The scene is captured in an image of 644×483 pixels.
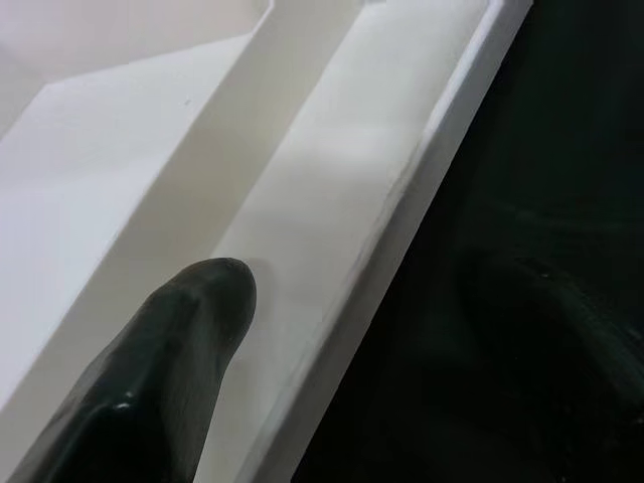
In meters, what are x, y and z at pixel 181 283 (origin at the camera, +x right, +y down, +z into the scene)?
(-0.027, 0.008, 0.076)

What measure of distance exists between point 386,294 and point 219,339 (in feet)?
0.144

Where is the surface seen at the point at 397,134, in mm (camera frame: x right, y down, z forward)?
(23, -33, 128)

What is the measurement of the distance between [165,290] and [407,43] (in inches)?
4.71

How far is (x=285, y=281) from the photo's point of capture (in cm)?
11.6

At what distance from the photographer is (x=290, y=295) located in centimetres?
11.3

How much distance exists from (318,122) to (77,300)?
0.295ft

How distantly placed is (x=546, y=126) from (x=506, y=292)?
0.180ft

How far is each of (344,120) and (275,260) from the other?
5.3cm

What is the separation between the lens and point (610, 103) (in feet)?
0.352

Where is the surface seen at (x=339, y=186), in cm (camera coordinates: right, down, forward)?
(0.4, -1.7, 12.7)

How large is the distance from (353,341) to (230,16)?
13.3 centimetres

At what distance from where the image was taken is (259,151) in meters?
0.135

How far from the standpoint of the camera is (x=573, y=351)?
63 millimetres

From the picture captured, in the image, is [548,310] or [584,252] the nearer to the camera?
[548,310]

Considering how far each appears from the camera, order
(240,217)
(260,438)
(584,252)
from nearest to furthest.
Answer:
(260,438) → (584,252) → (240,217)

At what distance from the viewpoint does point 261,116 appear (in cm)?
13.2

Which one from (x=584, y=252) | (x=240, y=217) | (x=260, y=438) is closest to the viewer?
(x=260, y=438)

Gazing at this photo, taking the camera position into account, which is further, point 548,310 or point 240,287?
point 240,287

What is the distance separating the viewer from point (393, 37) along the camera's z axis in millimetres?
147

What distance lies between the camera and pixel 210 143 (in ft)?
0.390

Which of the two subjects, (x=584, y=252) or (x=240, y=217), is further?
(x=240, y=217)

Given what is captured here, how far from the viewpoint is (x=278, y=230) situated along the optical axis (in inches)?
4.96
